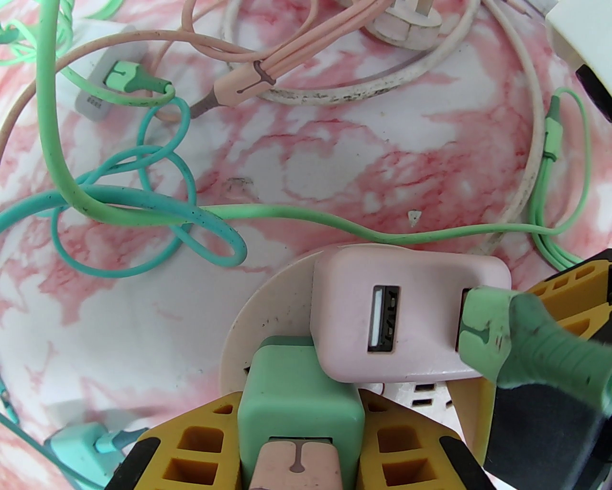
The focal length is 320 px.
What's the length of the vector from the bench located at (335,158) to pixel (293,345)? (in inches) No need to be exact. 3 in
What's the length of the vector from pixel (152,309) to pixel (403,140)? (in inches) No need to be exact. 5 in
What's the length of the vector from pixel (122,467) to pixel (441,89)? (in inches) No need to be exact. 7 in
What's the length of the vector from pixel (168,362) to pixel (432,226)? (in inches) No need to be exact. 5 in
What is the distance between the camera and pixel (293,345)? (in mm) 84 mm
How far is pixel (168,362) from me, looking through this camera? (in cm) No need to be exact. 13 cm
